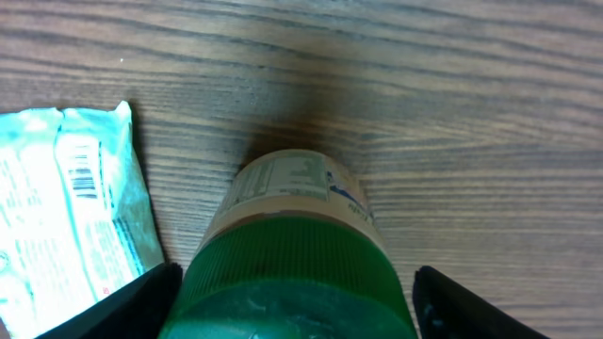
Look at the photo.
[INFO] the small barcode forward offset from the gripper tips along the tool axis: 4.2 cm.
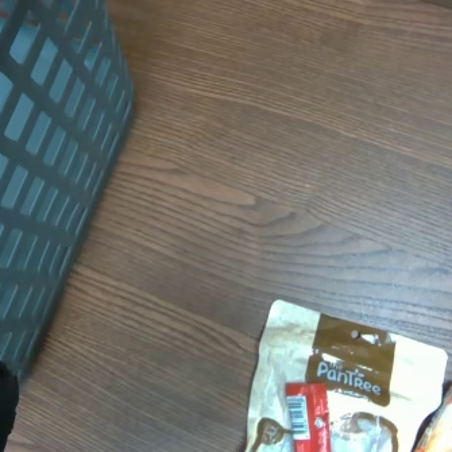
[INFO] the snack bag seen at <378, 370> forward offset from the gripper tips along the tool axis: 21.0 cm.
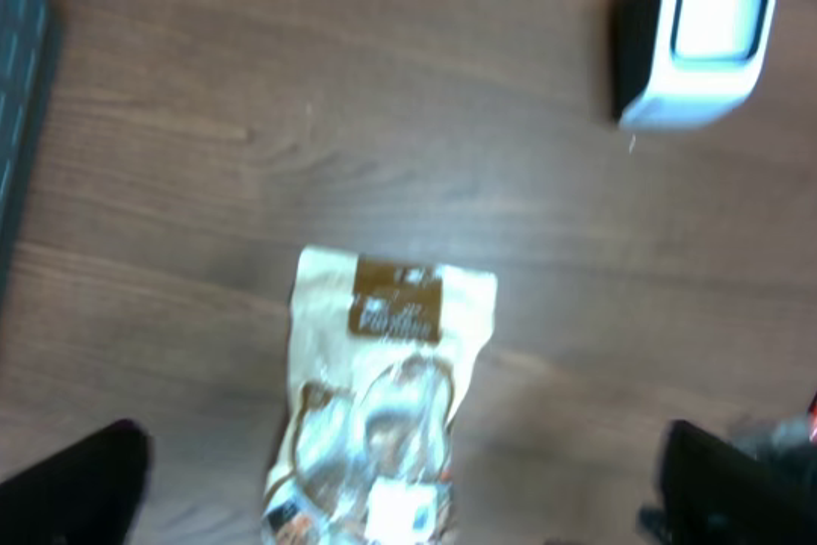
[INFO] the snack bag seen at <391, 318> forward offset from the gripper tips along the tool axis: 24.8 cm.
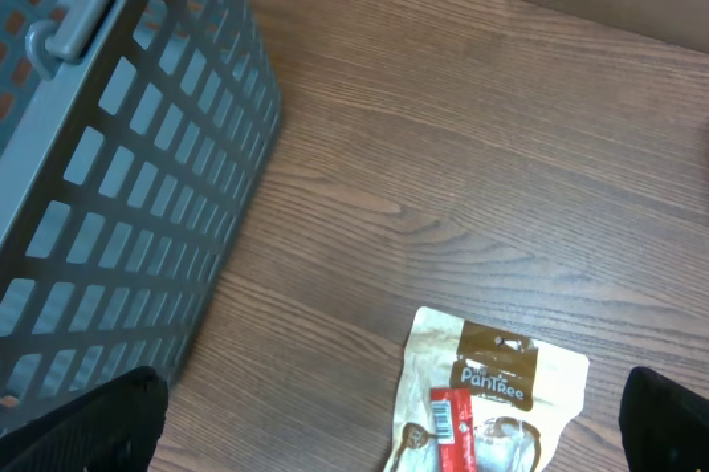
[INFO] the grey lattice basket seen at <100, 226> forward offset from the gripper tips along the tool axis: 12.5 cm.
